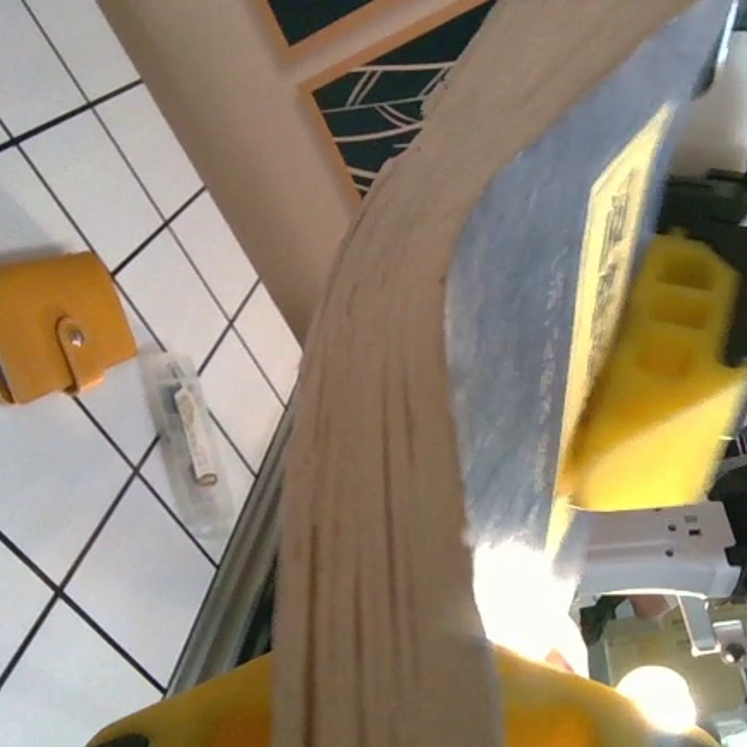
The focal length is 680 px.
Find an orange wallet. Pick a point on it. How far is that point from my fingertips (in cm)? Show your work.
Where the fingertips would meet: at (388, 663), depth ~ 9.4 cm
Orange wallet: at (35, 327), depth ~ 38.1 cm
Forward = object depth - fingertip depth = 38.1 - 9.4 = 28.7 cm
Right of the fingertips ~ -19.5 cm
Down from the fingertips ~ -8.5 cm
Straight-line distance = sqrt(forward**2 + right**2 + down**2) = sqrt(28.7**2 + (-19.5)**2 + (-8.5)**2) = 35.7 cm
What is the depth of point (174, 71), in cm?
61.9
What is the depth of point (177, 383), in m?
0.492
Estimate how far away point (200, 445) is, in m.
0.486
